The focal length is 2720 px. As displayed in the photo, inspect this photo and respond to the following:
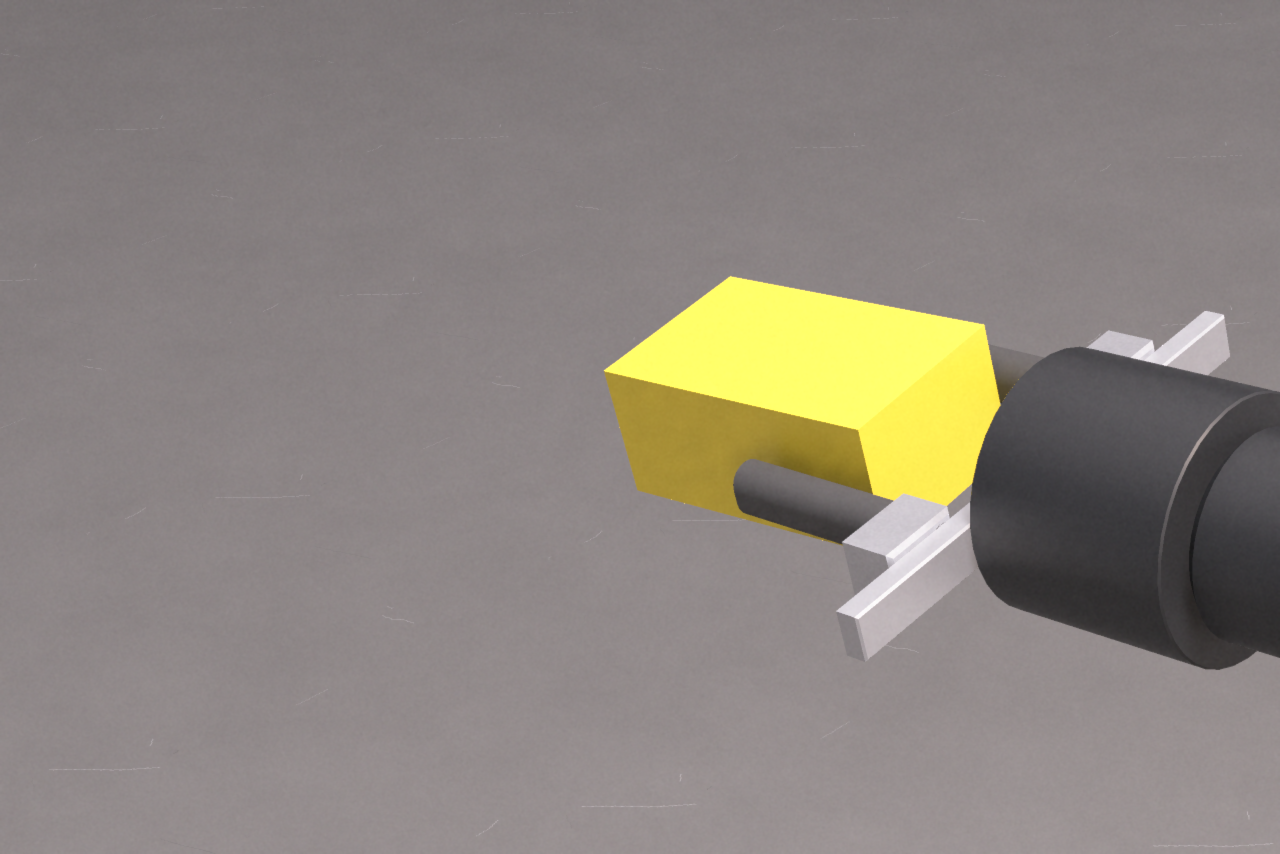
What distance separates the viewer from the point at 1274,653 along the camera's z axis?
1.752 ft

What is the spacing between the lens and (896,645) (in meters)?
1.040

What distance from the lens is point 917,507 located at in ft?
1.879

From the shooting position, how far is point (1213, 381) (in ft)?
1.805

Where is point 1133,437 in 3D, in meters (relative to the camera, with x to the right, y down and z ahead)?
(0.098, 0.002, 0.540)

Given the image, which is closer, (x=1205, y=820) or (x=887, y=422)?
(x=887, y=422)

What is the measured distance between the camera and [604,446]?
3.899 ft

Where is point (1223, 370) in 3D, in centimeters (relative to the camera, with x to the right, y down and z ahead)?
(26.3, -2.5, 122.4)

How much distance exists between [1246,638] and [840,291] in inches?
30.97

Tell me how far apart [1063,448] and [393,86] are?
107.4cm

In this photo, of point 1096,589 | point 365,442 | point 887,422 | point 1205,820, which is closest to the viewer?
point 1096,589

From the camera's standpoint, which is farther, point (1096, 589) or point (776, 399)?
point (776, 399)

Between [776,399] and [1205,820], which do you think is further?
[1205,820]

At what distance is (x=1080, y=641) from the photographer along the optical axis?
1037mm

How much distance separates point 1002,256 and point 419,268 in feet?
0.950

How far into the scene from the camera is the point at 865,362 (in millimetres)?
612

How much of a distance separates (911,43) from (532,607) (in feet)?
2.090

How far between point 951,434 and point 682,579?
1.585 feet

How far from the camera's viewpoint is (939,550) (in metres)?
0.561

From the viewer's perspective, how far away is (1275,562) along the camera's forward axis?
51.9cm

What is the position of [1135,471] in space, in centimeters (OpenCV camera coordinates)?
(9.8, 0.9, 53.6)

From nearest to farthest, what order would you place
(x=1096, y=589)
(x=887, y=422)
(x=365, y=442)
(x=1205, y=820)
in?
(x=1096, y=589), (x=887, y=422), (x=1205, y=820), (x=365, y=442)

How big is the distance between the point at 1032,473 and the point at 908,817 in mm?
413
